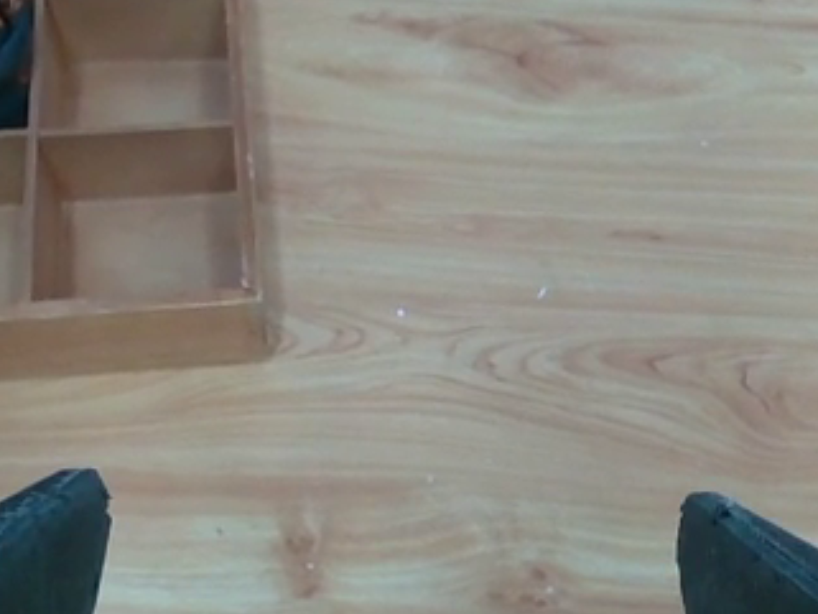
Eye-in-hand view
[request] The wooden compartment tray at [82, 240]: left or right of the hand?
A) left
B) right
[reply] A) left
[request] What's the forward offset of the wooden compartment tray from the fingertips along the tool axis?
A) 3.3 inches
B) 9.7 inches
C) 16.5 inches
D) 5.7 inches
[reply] B) 9.7 inches
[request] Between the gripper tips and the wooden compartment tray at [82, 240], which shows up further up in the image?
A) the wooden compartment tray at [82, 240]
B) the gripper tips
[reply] A) the wooden compartment tray at [82, 240]
